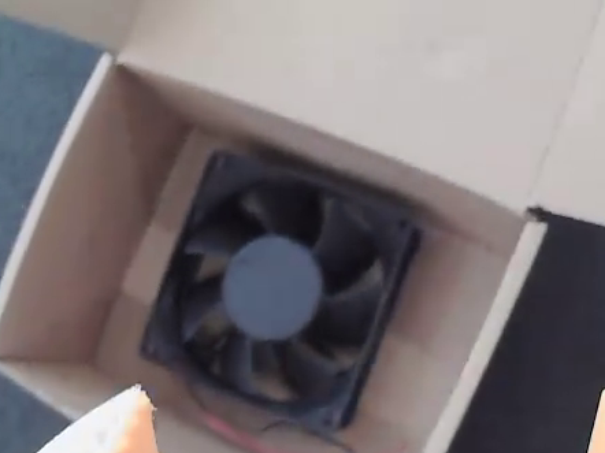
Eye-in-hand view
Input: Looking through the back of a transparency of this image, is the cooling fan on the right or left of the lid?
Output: right
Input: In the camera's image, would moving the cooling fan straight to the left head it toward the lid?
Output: no
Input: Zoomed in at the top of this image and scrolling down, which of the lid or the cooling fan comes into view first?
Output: the lid
